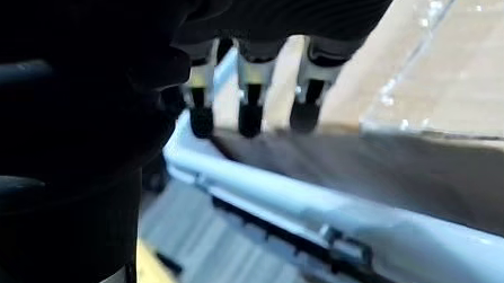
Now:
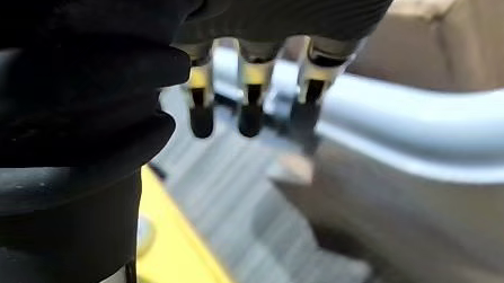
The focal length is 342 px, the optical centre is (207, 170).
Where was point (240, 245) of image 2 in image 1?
out of view
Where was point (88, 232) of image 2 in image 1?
on the gripper
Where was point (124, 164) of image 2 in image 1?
on the gripper
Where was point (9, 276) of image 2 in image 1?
on the gripper
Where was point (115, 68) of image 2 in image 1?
on the gripper
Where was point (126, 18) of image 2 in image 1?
on the gripper
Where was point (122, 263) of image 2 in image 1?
on the gripper
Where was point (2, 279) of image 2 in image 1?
on the gripper
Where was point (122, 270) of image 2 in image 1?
on the gripper
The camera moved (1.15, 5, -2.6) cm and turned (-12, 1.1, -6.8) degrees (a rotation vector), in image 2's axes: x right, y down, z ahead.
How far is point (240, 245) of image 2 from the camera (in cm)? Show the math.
Match in image 1: out of view, so can't triangulate
Depth ≈ 77.9 cm
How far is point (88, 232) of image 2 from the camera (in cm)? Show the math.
Match in image 1: it moves with the camera, so can't triangulate
Depth ≈ 7.4 cm
